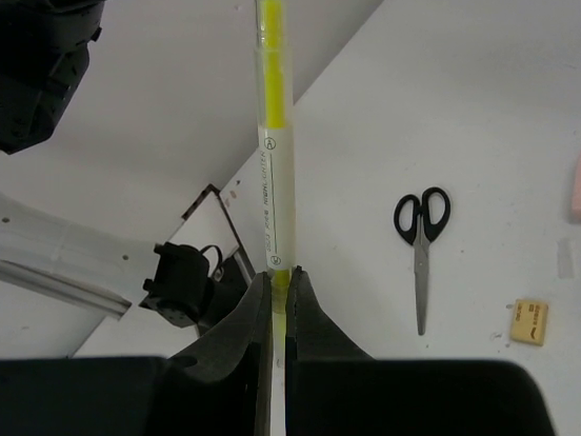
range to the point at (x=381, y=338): 412 mm
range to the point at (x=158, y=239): 856 mm
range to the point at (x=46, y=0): 131 mm
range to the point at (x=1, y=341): 885 mm
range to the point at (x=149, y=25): 654 mm
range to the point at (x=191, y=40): 684 mm
